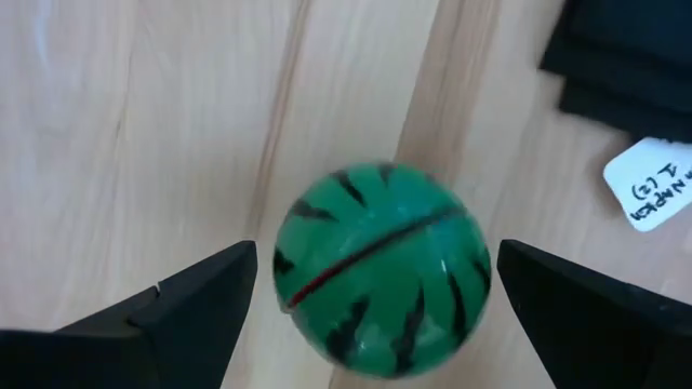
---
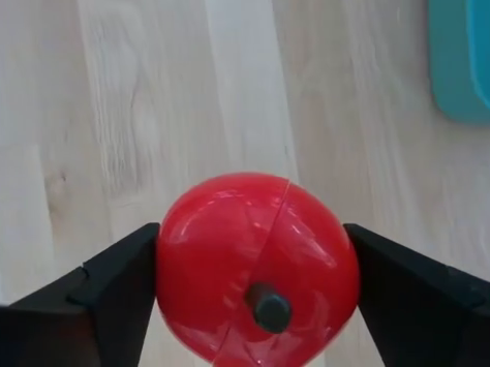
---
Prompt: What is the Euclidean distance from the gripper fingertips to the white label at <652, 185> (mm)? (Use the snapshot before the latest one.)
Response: 121 mm

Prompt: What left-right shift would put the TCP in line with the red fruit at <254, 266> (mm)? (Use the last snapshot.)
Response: 3 mm left

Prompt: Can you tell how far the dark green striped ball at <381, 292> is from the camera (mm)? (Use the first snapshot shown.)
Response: 80 mm

